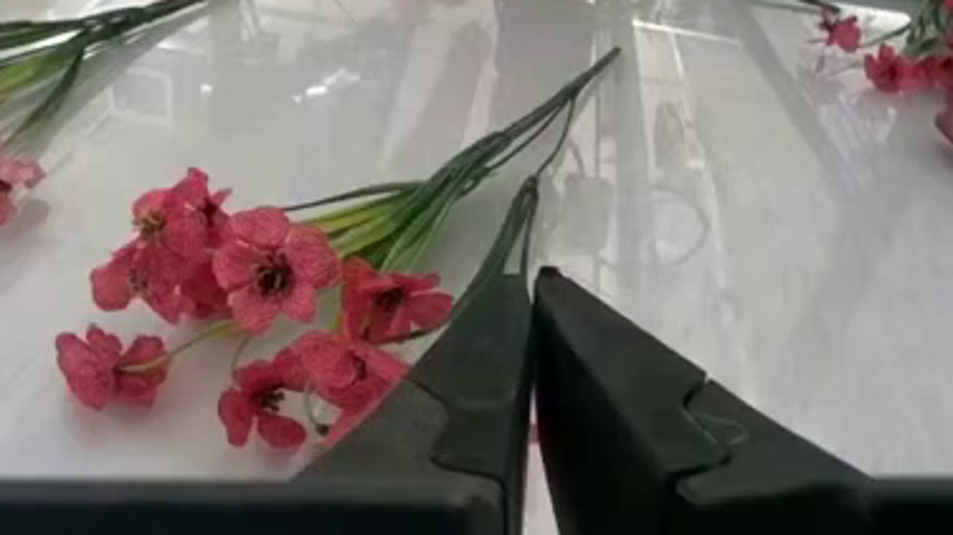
The Euclidean distance from the gripper fingertips to the red small-blossom spray is 15.6 cm.
